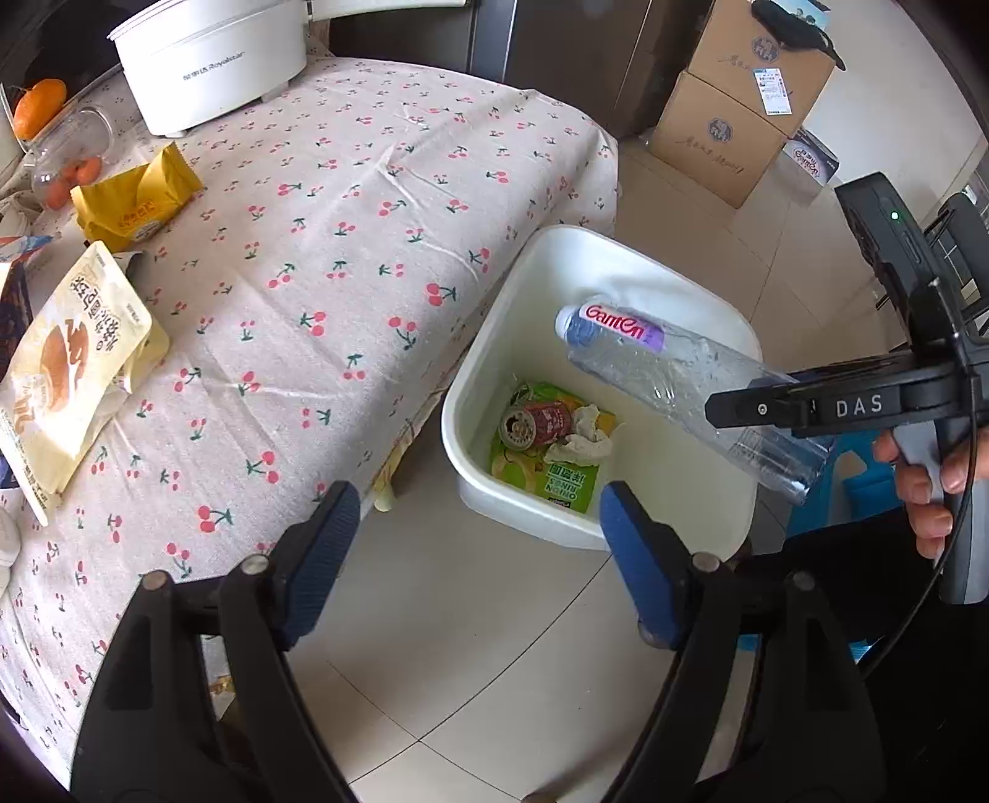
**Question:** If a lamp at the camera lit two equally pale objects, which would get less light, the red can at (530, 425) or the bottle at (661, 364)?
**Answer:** the red can

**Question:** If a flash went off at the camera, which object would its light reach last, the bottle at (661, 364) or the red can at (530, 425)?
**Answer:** the red can

